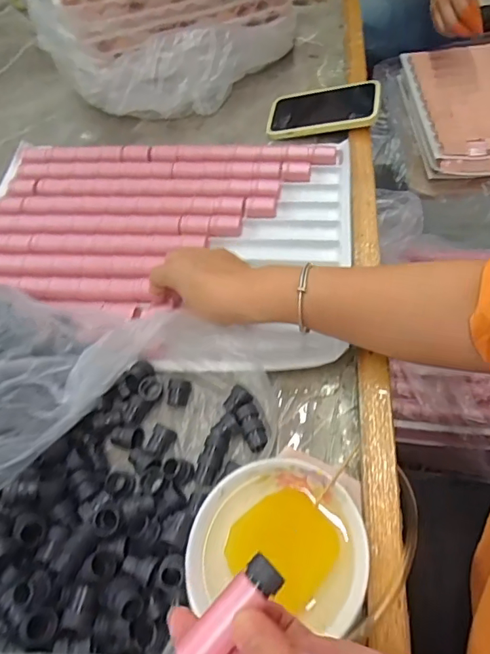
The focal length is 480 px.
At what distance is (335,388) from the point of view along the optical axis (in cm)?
46.2

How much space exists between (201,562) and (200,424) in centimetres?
11.6

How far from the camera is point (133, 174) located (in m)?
0.611

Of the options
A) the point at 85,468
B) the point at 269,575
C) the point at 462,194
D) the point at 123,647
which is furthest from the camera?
the point at 462,194

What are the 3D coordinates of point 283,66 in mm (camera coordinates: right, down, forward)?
(60, -399, 705)

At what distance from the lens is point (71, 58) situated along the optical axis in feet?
2.141

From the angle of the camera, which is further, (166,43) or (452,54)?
(452,54)

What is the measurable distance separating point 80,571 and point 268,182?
42.4cm

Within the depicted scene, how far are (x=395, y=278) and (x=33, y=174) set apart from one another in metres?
0.491

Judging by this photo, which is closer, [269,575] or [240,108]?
[269,575]

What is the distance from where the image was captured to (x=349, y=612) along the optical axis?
357 mm

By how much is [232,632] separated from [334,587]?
149 millimetres

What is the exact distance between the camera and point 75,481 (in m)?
0.423

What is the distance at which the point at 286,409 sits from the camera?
463mm

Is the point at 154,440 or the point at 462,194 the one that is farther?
the point at 462,194

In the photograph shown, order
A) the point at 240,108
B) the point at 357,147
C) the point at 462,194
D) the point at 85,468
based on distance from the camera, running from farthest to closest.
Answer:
1. the point at 462,194
2. the point at 240,108
3. the point at 357,147
4. the point at 85,468

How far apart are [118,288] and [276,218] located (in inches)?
7.54

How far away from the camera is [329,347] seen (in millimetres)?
458

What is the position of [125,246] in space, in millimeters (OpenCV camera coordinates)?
(-132, -93, 558)

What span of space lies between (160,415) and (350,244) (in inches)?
10.33

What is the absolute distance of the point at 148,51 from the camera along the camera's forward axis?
621 mm

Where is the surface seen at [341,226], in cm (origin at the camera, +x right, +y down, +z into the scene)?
(11.2, -11.6, 53.7)

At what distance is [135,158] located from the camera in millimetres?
627
